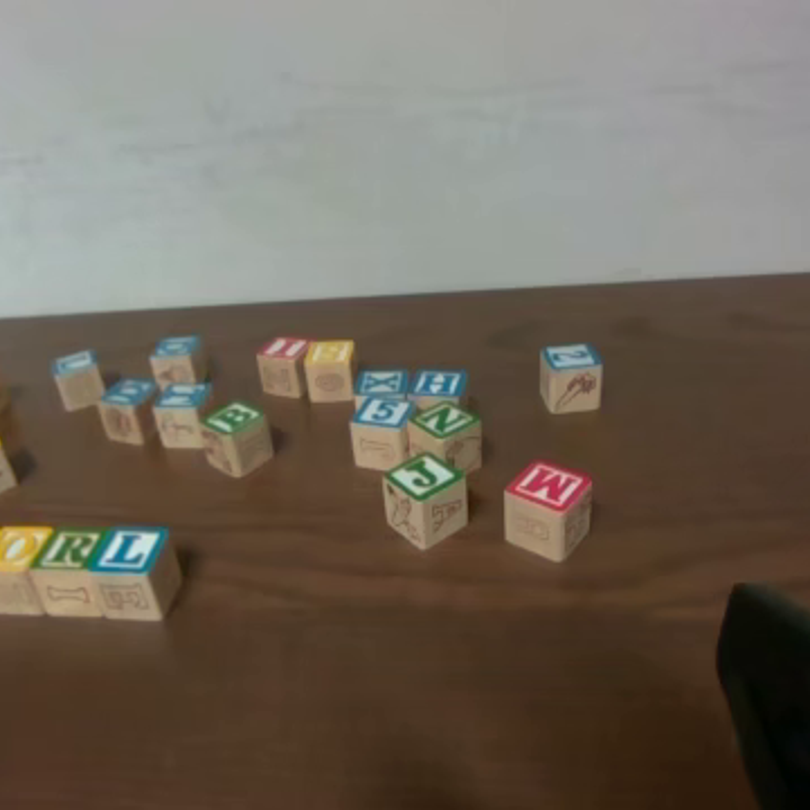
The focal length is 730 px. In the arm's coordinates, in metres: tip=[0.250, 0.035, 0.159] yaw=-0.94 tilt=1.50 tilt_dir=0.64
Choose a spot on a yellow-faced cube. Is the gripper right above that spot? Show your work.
Yellow-faced cube: pixel (3, 565)
Where the gripper would land: below the picture
Offset right in the picture ≈ -0.170 m
Offset up in the picture ≈ 0.193 m
Picture right, in the arm's axes = (cos(yaw), sin(yaw)) = (cos(-0.94), sin(-0.94)) = (0.590, -0.808)
Picture up, in the arm's axes = (-sin(yaw), cos(yaw)) = (0.808, 0.590)
Move = offset right × picture right + offset up × picture up = -0.170 × (0.590, -0.808) + 0.193 × (0.808, 0.590) = (0.056, 0.251) m
Target = tip + move = (0.250, 0.035) + (0.056, 0.251) = (0.306, 0.286) m
Distance to move = √(0.056² + 0.251²) = 0.257 m
Lined up (within 0.02 m)? 0.257 ≥ 0.02, so no
